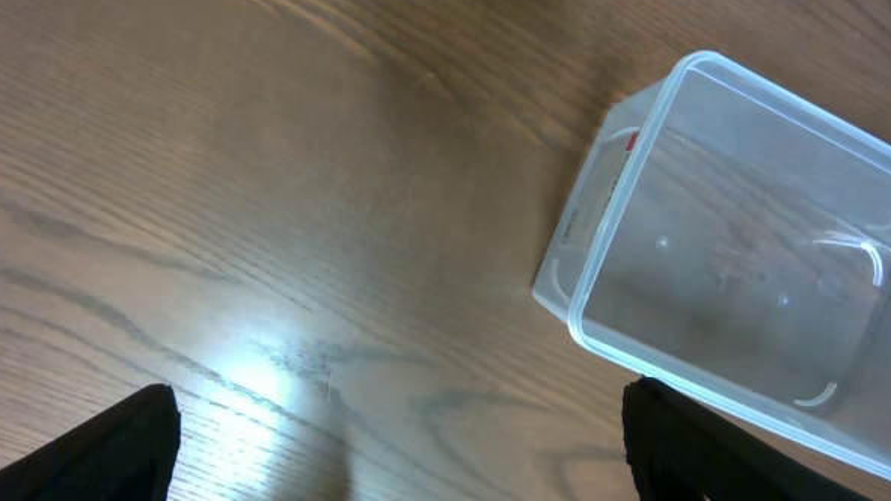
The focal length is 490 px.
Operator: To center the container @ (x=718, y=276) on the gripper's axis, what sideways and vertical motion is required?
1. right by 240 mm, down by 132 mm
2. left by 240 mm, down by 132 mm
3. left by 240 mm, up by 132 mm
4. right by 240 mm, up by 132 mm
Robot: 1
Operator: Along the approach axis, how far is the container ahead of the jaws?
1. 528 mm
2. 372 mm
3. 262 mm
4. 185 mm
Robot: 3
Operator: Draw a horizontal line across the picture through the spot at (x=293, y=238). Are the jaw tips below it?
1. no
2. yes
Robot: 2
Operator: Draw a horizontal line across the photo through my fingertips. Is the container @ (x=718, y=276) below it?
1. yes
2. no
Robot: 2
